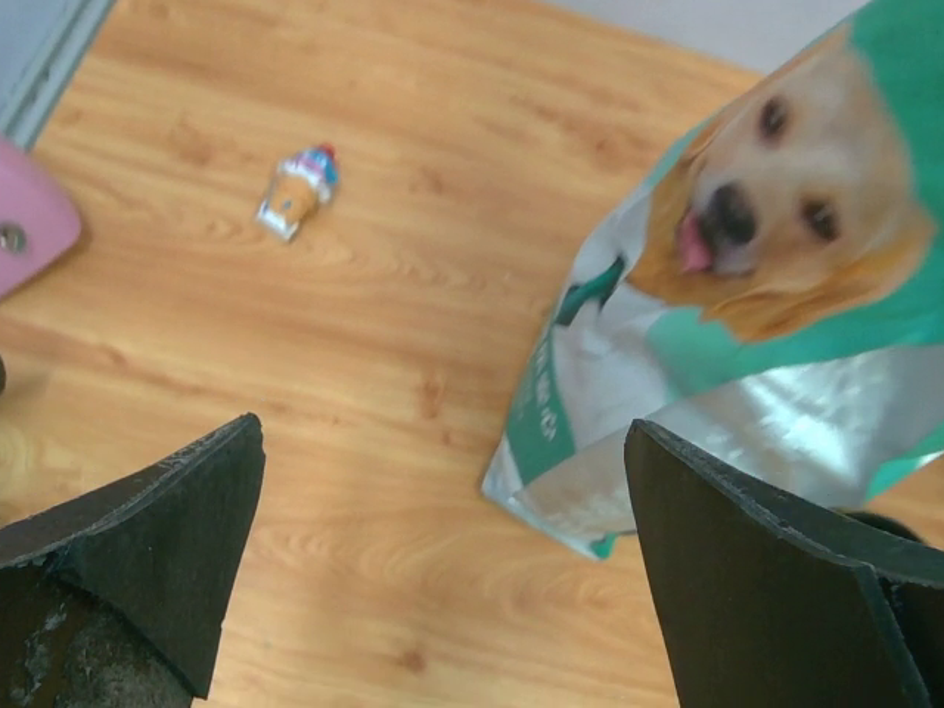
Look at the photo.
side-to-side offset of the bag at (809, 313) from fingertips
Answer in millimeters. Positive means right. 112
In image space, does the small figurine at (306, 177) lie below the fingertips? no
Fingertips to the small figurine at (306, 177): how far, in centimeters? 34.9
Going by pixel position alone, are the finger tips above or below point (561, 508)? above
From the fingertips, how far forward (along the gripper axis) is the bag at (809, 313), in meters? 0.054
